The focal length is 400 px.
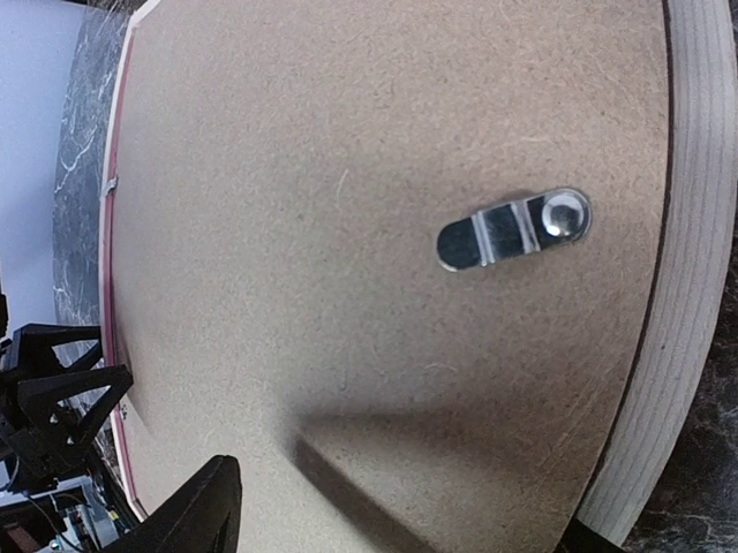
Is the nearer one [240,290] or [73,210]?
[240,290]

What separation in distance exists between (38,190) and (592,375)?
0.758 m

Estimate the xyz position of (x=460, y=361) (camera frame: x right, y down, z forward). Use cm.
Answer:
(2.4, 2.0, 8.9)

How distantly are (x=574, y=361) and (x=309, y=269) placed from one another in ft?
0.255

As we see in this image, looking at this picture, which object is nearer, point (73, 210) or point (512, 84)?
point (512, 84)

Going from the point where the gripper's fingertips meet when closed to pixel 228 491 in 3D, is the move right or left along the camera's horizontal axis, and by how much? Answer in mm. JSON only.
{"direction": "left", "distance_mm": 33}

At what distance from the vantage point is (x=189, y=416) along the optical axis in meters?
0.184

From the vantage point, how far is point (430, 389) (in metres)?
0.094

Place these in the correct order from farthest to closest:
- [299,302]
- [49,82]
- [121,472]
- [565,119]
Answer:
[49,82]
[121,472]
[299,302]
[565,119]

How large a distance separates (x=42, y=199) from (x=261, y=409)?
0.656 metres

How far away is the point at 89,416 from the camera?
0.210m

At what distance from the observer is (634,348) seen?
6.7 centimetres

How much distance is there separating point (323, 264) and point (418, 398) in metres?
0.046

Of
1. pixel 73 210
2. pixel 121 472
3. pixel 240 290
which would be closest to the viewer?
pixel 240 290

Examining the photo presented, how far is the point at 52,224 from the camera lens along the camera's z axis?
0.540 metres

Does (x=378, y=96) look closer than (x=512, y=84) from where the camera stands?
No

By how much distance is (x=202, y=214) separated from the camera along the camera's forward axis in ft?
0.519

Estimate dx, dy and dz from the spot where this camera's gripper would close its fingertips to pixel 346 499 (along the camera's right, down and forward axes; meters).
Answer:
(-0.004, 0.021, 0.022)

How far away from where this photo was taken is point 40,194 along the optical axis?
0.514m

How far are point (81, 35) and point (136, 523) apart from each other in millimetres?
717

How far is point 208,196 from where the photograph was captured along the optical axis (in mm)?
155

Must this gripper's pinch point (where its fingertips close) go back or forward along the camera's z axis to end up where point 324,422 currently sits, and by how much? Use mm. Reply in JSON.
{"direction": "forward", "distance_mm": 25}

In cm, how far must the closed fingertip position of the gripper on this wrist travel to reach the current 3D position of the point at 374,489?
1.9

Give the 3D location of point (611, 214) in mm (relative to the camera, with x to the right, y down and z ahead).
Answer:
(51, -12, 67)

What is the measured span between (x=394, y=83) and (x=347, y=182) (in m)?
0.030

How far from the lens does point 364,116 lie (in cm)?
10.2

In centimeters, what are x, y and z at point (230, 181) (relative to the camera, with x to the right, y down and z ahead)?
(-4.9, -3.7, 14.4)
